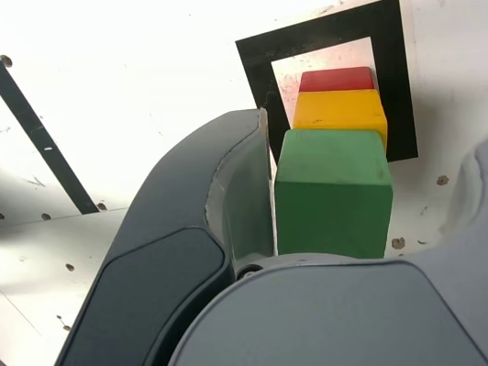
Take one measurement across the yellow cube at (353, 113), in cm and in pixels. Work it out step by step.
Physical span ≈ 4.6 cm
Endpoints: (297, 100), (386, 121)
Span in pixels = √((386 - 297)² + (121 - 100)²) = 91 px
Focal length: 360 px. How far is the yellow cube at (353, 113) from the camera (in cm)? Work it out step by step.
Distance = focal length × physical span / span in pixels = 360 × 4.6 / 91 = 18.2 cm
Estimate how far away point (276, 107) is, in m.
0.240
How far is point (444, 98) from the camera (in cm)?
22.0
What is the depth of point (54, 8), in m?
0.230
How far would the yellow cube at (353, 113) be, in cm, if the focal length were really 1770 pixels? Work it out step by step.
Distance = focal length × physical span / span in pixels = 1770 × 4.6 / 91 = 89.5 cm
